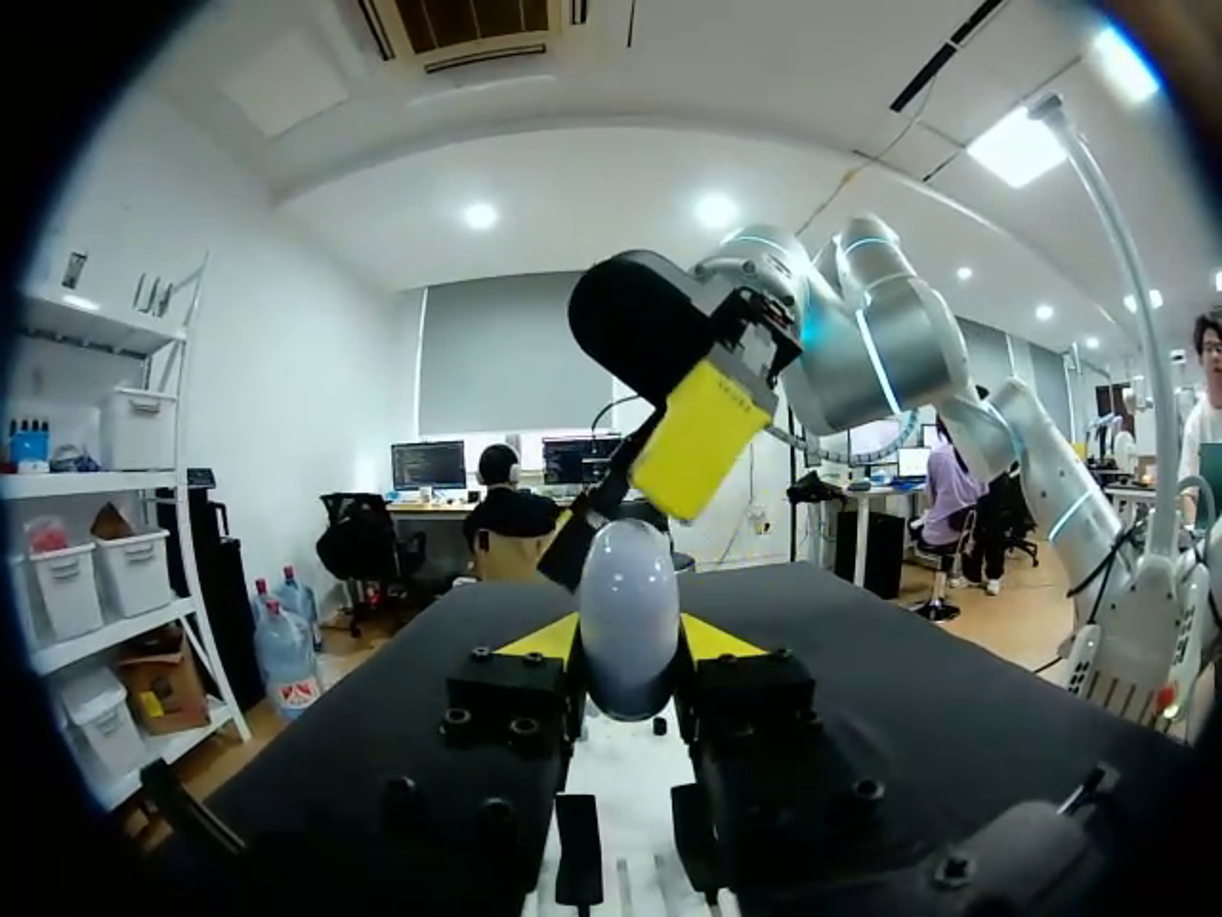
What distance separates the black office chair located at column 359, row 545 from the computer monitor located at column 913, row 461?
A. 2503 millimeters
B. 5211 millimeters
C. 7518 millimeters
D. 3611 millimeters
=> D
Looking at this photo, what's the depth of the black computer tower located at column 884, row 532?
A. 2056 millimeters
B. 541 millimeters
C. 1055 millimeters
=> A
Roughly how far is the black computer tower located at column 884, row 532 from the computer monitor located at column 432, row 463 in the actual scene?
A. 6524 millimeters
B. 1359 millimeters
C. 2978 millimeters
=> C
